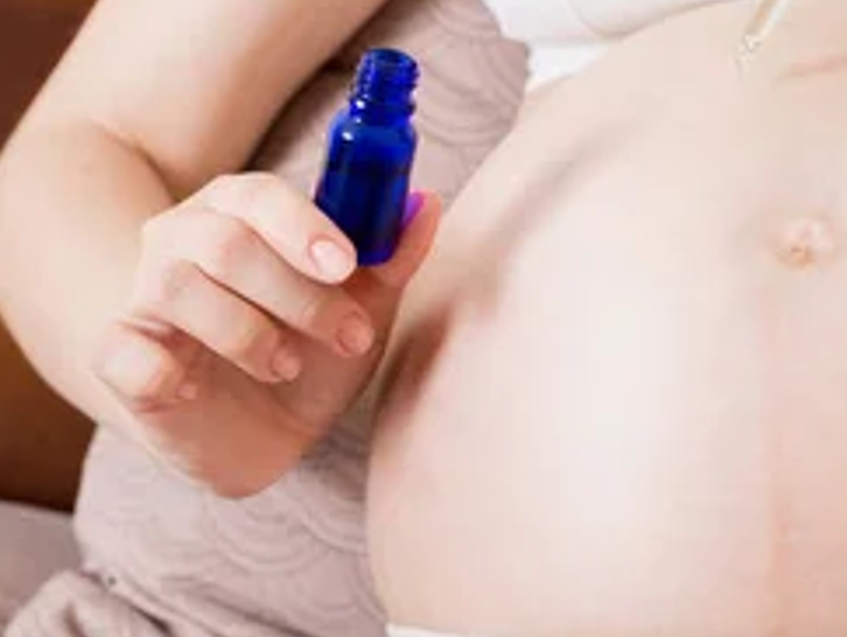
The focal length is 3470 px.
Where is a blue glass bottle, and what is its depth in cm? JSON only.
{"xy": [372, 155], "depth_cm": 109.3}
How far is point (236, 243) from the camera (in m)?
1.101
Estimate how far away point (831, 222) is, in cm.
116.4
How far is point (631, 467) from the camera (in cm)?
113.8
